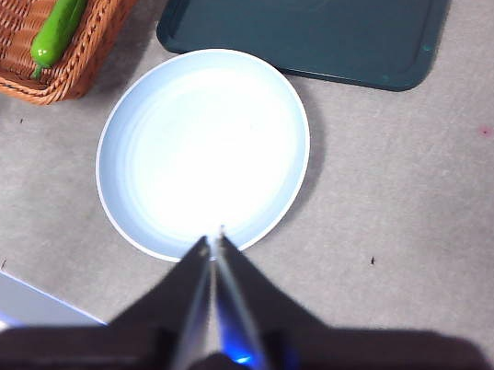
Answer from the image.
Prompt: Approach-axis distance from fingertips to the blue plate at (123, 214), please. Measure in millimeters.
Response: around 247 mm

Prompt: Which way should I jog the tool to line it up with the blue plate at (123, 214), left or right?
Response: left

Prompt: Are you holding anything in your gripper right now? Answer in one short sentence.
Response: No, I don't appear to be holding anything.

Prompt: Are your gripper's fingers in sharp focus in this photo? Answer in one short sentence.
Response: No, the gripper's fingers look blurry.

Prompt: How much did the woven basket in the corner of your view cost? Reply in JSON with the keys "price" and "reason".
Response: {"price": null, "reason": "The photo doesn't show what the basket cost, so I can't tell."}

